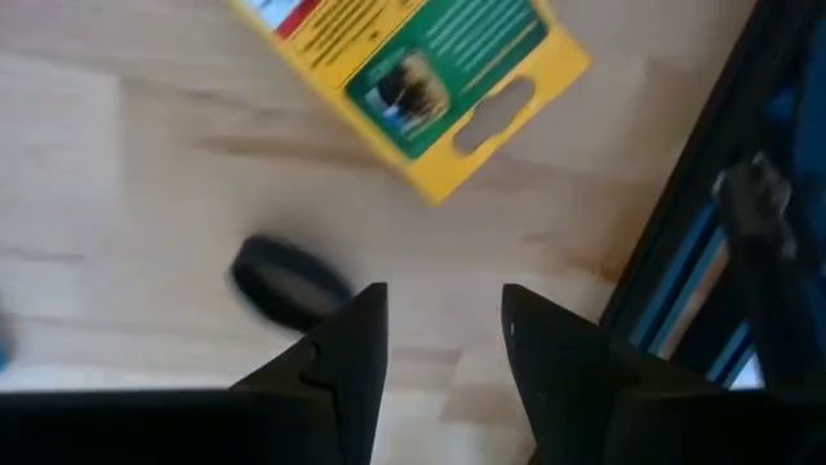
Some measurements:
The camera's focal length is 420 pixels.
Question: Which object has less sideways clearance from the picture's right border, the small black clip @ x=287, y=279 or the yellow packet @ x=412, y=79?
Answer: the yellow packet

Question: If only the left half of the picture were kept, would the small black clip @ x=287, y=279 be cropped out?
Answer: no

